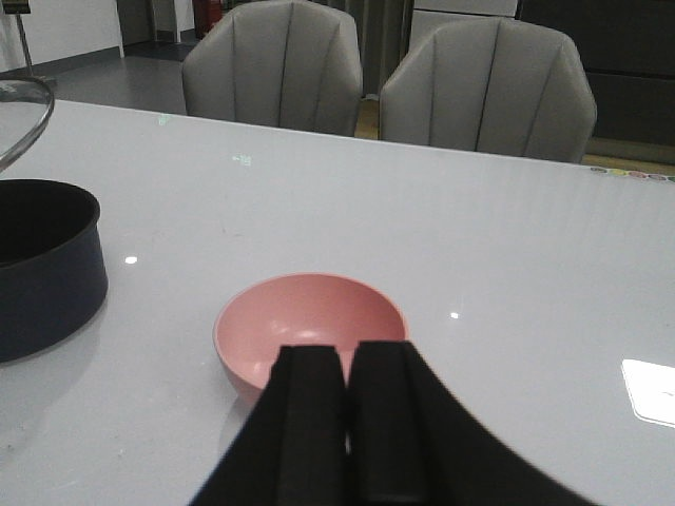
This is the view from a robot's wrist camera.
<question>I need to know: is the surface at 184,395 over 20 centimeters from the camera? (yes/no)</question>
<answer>yes</answer>
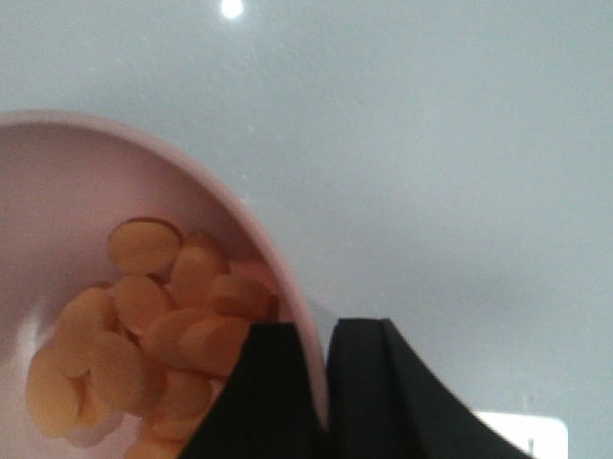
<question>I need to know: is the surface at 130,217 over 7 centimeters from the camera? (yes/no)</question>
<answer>yes</answer>
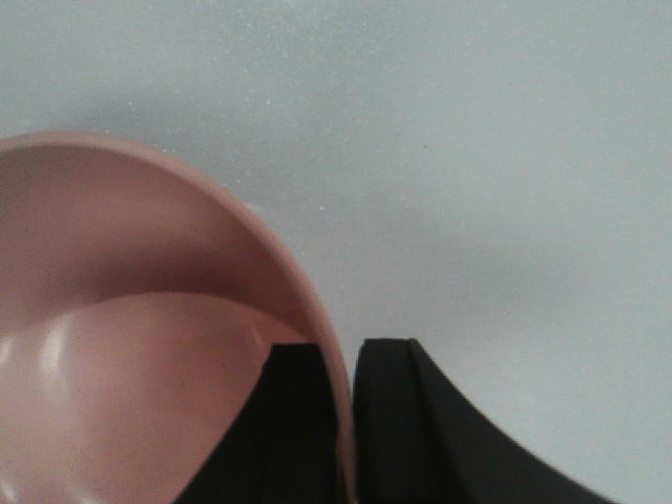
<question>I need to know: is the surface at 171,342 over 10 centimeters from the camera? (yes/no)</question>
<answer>yes</answer>
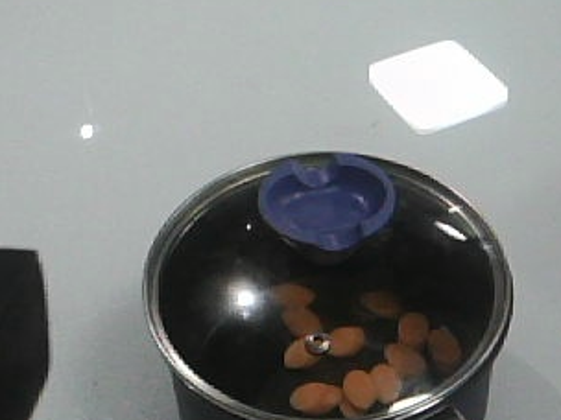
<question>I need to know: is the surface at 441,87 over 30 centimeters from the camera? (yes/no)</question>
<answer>yes</answer>
